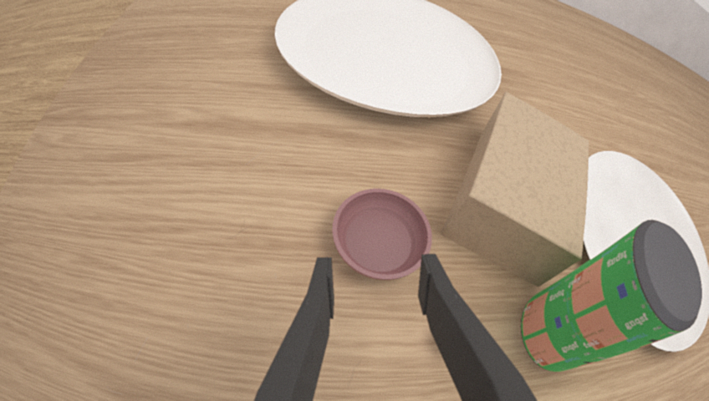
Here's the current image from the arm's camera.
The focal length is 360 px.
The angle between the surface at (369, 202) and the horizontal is 59 deg.
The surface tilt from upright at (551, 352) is 0 deg.
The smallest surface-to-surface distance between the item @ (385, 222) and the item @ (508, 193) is 1.5 cm.
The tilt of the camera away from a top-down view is 33 deg.
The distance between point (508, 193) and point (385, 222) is 9.2 cm.
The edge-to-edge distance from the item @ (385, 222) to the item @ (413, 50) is 7.7 cm.
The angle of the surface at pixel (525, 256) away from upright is 0 deg.
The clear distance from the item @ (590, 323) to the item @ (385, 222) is 8.7 cm.
